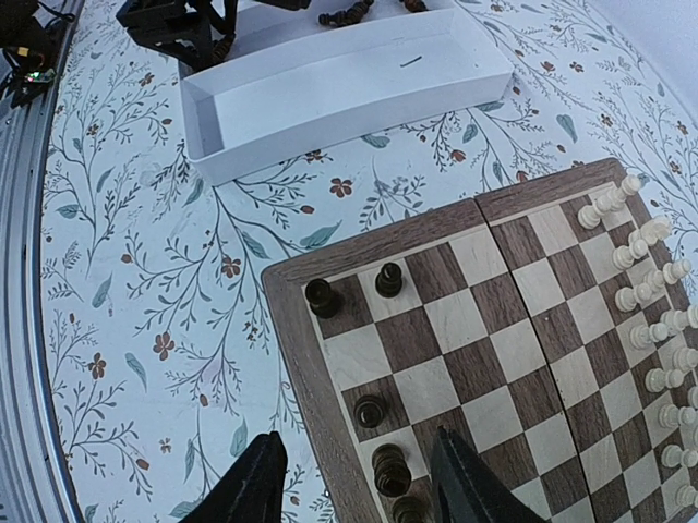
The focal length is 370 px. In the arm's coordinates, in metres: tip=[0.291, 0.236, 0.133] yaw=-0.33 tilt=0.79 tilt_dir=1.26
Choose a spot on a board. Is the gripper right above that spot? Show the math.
Board: at (500, 345)
Going straight down, the gripper lands at: (359, 420)
Offset right in the image ≈ 0.082 m
Offset up in the image ≈ 0.036 m
Image right, in the arm's axes = (cos(yaw), sin(yaw)) = (cos(-0.33), sin(-0.33)) = (0.946, -0.324)
Image up, in the arm's axes = (-sin(yaw), cos(yaw)) = (0.324, 0.946)
Move = offset right * image right + offset up * image up = 0.082 * (0.946, -0.324) + 0.036 * (0.324, 0.946) = (0.089, 0.007) m
Target = tip + move = (0.291, 0.236) + (0.089, 0.007) = (0.380, 0.243) m
Length of the move = sqrt(0.089^2 + 0.007^2) = 0.089 m
Lined up (within 0.02 m)? 0.089 >= 0.02, so no
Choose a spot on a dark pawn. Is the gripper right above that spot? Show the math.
Dark pawn: at (323, 300)
Going straight down, the gripper lands at: (359, 420)
Offset right in the image ≈ -0.015 m
Offset up in the image ≈ 0.060 m
Image right, in the arm's axes = (cos(yaw), sin(yaw)) = (cos(-0.33), sin(-0.33)) = (0.946, -0.324)
Image up, in the arm's axes = (-sin(yaw), cos(yaw)) = (0.324, 0.946)
Move = offset right * image right + offset up * image up = -0.015 * (0.946, -0.324) + 0.060 * (0.324, 0.946) = (0.005, 0.062) m
Target = tip + move = (0.291, 0.236) + (0.005, 0.062) = (0.296, 0.298) m
Length of the move = sqrt(0.005^2 + 0.062^2) = 0.062 m
Lined up (within 0.02 m)? 0.062 >= 0.02, so no
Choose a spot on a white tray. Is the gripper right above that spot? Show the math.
White tray: at (301, 86)
Going straight down, the gripper lands at: (359, 420)
Offset right in the image ≈ -0.043 m
Offset up in the image ≈ 0.260 m
Image right, in the arm's axes = (cos(yaw), sin(yaw)) = (cos(-0.33), sin(-0.33)) = (0.946, -0.324)
Image up, in the arm's axes = (-sin(yaw), cos(yaw)) = (0.324, 0.946)
Move = offset right * image right + offset up * image up = -0.043 * (0.946, -0.324) + 0.260 * (0.324, 0.946) = (0.044, 0.260) m
Target = tip + move = (0.291, 0.236) + (0.044, 0.260) = (0.335, 0.496) m
Length of the move = sqrt(0.044^2 + 0.260^2) = 0.264 m
Lined up (within 0.02 m)? 0.264 >= 0.02, so no
